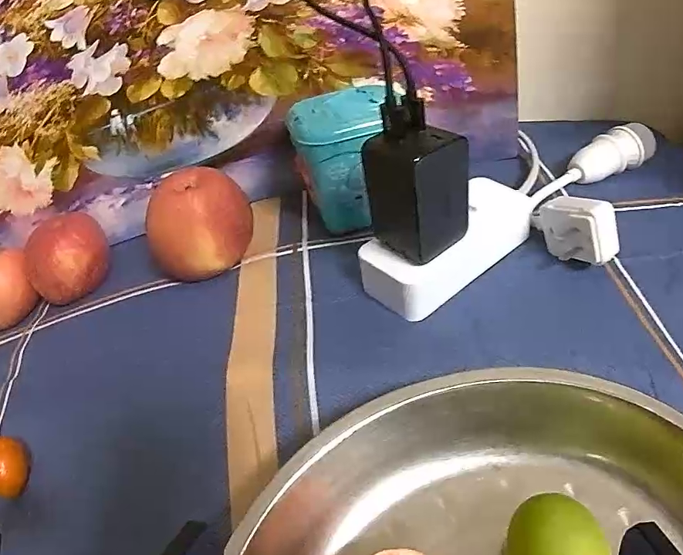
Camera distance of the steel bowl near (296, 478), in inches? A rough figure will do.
7 in

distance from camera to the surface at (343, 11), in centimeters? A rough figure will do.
33 cm

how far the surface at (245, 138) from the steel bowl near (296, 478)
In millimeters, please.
283 mm

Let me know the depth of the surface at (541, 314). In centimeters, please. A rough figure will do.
25 cm

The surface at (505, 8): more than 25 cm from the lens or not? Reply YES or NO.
YES

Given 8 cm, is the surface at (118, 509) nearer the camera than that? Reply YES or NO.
NO

